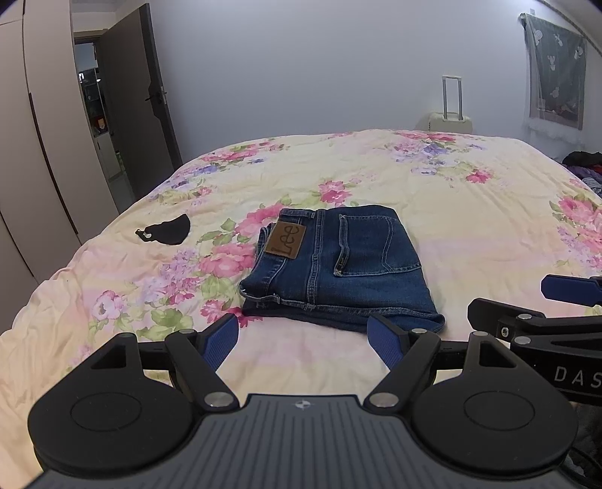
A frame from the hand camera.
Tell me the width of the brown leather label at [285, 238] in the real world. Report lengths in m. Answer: 0.054 m
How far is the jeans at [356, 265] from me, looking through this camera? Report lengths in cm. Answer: 40.2 cm
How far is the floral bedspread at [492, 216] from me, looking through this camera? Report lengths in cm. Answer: 50.4 cm
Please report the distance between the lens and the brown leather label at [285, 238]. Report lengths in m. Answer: 0.455 m
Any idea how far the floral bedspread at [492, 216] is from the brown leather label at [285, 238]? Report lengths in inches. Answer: 17.5 in
